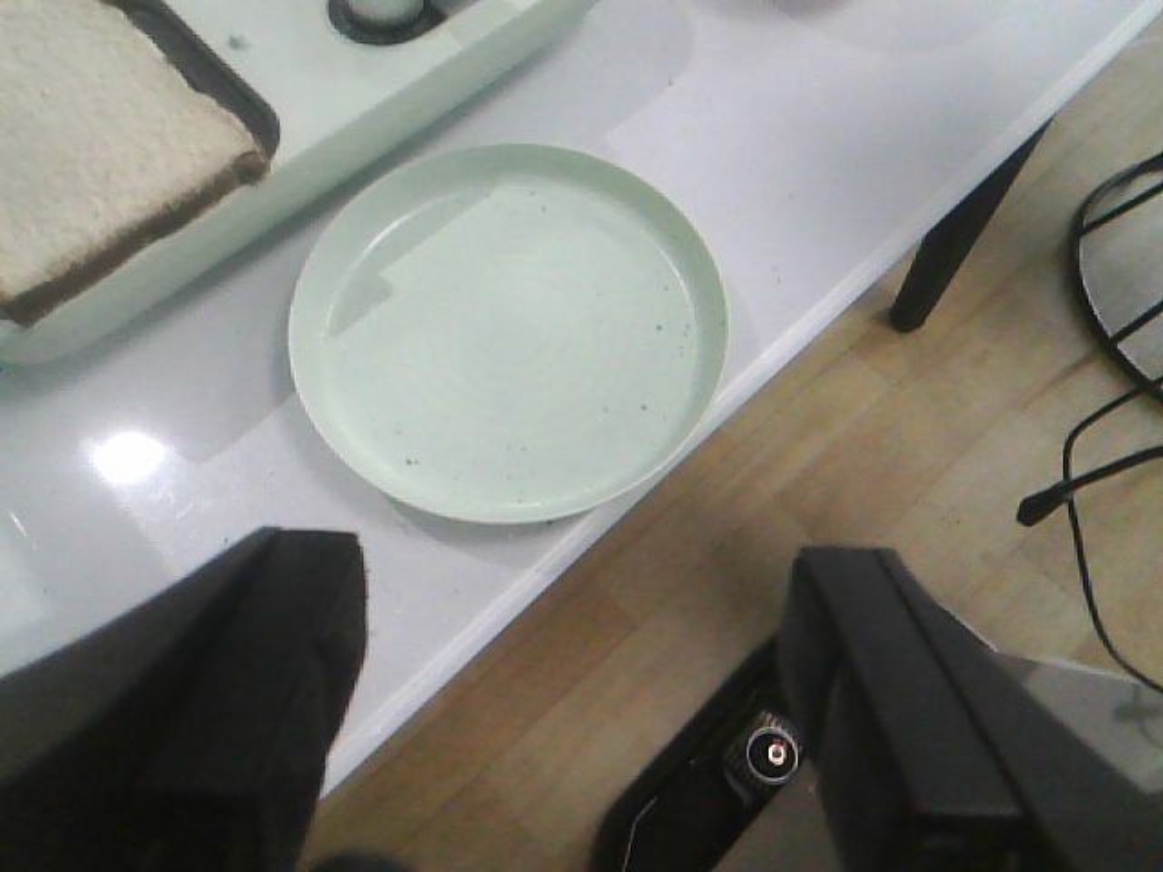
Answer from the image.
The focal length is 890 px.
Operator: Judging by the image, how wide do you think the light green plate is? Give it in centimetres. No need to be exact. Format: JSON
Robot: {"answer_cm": 18}
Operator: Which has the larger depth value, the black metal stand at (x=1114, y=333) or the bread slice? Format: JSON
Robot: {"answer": "black metal stand"}
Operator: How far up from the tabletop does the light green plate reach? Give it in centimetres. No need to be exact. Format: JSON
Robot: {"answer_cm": 2}
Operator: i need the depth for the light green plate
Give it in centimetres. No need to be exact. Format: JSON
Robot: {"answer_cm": 39}
